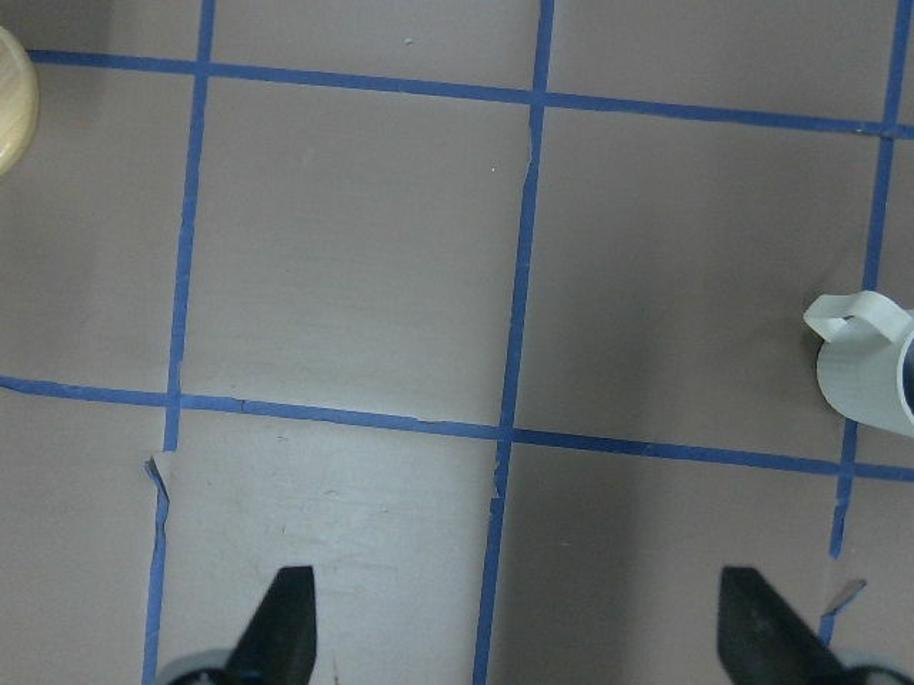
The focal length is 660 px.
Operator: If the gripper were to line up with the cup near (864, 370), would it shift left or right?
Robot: right
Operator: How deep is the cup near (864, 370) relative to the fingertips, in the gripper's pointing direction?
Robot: 9 inches
